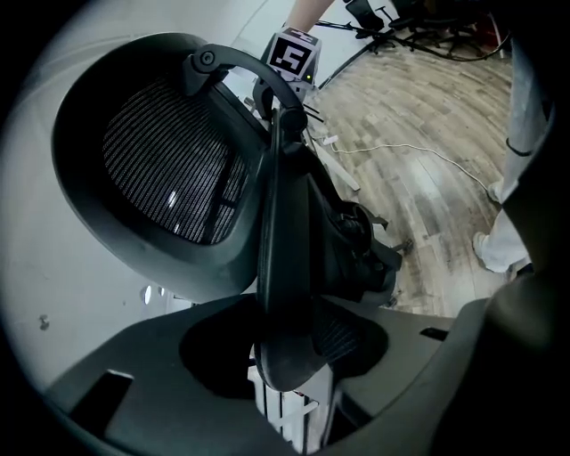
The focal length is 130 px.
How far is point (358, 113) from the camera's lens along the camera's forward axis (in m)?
1.214

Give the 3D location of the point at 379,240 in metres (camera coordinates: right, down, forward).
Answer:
(0.338, 0.044, 0.417)

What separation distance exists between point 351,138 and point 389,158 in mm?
580

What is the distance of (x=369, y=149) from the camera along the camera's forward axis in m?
1.046

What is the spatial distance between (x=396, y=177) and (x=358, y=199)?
355 millimetres

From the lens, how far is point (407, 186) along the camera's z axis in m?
0.740

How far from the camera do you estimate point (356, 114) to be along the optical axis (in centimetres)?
123.5

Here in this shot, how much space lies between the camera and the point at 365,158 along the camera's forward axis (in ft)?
3.495

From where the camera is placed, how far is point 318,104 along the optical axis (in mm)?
2006

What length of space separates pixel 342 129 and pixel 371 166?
0.794m

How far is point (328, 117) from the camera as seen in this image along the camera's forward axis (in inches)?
66.15

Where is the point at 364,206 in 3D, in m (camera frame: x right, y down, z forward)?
(0.659, -0.176, 1.000)

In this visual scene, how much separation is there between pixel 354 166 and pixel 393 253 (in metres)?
1.043

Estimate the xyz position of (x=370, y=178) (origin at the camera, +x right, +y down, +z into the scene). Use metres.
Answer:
(0.737, -0.419, 0.991)

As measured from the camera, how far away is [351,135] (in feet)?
4.113

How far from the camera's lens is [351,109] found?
51.99 inches

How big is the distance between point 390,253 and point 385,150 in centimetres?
103.7
